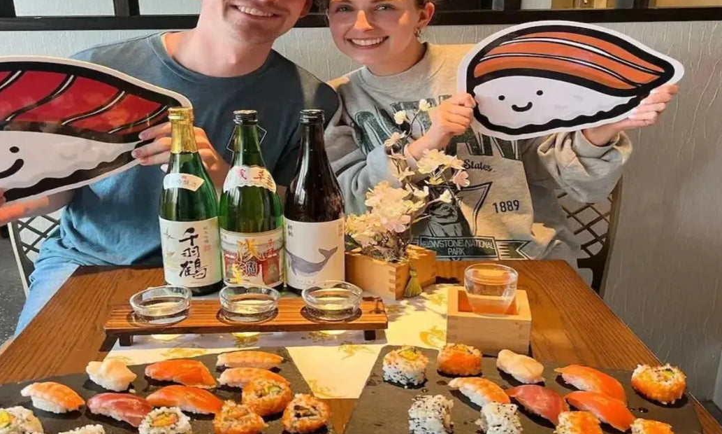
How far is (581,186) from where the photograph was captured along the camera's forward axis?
1.36 m

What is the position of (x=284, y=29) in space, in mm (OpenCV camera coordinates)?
(-161, -391, 1293)

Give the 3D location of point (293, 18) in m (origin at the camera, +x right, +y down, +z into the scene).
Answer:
(-0.14, -0.41, 1.29)

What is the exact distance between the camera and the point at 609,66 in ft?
3.84

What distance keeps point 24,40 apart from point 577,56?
4.35ft

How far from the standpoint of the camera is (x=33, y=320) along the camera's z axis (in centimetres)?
95

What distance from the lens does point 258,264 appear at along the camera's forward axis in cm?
94

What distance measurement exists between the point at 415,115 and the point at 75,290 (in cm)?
76

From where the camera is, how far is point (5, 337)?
2.44 meters

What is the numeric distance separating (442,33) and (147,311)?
3.56ft

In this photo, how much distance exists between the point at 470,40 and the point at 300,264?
95cm

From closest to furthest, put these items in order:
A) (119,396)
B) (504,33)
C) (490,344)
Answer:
(119,396), (490,344), (504,33)

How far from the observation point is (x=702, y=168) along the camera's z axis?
5.89ft

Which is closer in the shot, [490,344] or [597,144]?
[490,344]

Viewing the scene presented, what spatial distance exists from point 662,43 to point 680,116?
210mm

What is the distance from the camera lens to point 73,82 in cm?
102

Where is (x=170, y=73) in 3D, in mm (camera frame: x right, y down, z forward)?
(-415, -312, 1343)

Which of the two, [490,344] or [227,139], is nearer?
[490,344]

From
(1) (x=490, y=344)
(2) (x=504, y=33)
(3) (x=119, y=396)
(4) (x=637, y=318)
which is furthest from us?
(4) (x=637, y=318)

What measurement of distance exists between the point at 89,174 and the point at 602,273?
1190mm

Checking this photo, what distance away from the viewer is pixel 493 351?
0.88 meters

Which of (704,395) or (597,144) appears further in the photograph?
(704,395)

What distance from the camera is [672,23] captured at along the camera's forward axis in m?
1.65
